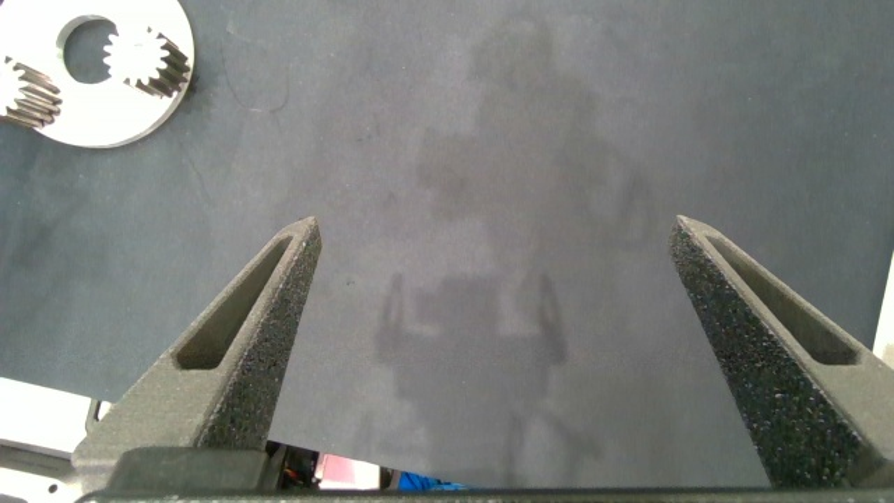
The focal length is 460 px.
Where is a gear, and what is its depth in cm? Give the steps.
Position in the image: (147, 62)
Opposite edges: (136, 87), (159, 33)
Span in the image = √((159 - 136)² + (87 - 33)²) = 59 px
True span ≈ 3.9 cm
Distance from the camera = focal length × true span / span in the image = 460 × 3.9 / 59 = 30.4 cm
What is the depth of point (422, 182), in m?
0.33
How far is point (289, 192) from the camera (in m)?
0.33
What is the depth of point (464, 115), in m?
0.33
